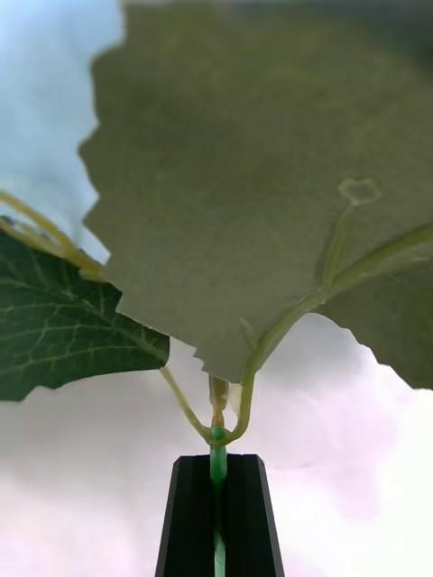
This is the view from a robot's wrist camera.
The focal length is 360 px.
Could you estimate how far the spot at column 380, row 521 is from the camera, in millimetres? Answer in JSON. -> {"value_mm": 128}
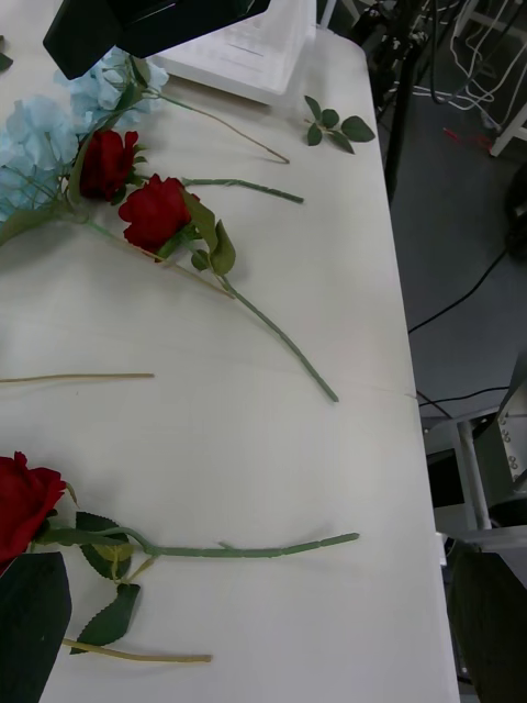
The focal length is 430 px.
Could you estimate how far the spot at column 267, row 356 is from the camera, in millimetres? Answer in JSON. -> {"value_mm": 454}
